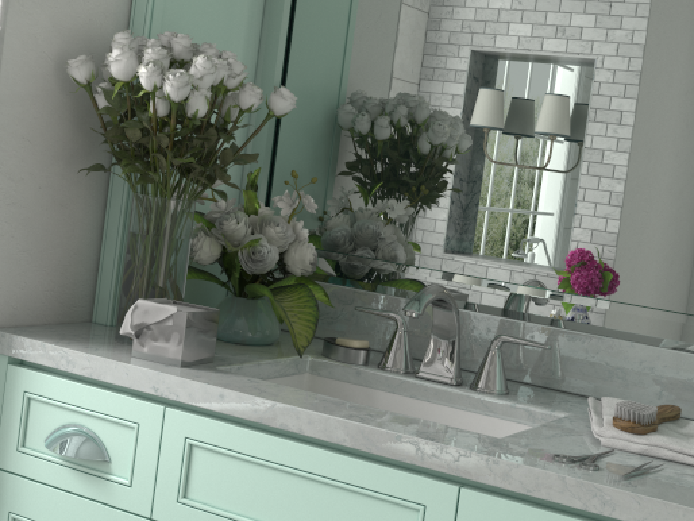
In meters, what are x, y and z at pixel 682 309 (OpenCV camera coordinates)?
(0.69, 0.10, 2.45)

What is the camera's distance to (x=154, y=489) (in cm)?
222

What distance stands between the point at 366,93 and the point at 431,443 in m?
1.13

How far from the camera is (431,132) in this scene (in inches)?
108

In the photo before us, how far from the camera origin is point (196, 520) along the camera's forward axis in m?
2.17

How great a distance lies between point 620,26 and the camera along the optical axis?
251 cm

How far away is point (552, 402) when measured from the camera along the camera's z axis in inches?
95.4

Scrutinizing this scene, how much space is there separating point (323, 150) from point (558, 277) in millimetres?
667

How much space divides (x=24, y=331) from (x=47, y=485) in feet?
1.03

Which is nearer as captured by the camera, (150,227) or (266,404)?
(266,404)

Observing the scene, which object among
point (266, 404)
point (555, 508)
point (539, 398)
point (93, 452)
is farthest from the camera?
point (539, 398)

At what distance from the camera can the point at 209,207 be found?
2.65 metres

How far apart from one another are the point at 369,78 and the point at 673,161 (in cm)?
75

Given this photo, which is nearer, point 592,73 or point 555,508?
point 555,508

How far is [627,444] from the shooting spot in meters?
2.04

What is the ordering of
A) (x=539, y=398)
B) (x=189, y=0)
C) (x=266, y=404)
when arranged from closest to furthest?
(x=266, y=404) < (x=539, y=398) < (x=189, y=0)

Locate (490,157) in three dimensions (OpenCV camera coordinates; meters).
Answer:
(0.32, -0.23, 2.66)

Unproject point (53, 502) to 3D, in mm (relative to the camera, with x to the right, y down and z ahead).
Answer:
(-567, 467, 2347)

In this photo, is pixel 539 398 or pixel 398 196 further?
pixel 398 196

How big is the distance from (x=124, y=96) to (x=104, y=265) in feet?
1.38

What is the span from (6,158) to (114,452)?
0.62 metres

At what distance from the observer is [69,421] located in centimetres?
234

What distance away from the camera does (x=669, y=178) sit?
2.46 m
